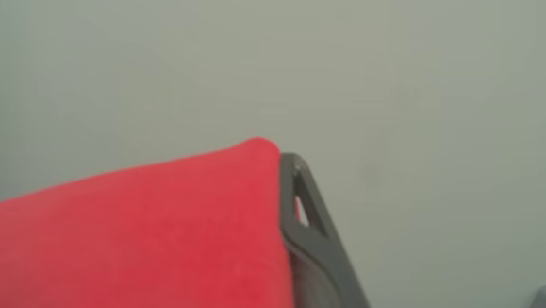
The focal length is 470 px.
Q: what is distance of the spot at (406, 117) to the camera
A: 61.4 centimetres
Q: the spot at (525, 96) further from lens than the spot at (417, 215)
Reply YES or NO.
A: NO
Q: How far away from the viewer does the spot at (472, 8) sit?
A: 54.4 centimetres
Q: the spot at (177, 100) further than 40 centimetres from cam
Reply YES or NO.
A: YES
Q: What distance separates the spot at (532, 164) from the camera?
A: 60.2 centimetres
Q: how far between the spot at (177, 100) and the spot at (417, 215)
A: 38.2 centimetres
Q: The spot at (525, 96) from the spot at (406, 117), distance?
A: 14.2 centimetres
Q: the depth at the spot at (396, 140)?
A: 62.9 centimetres
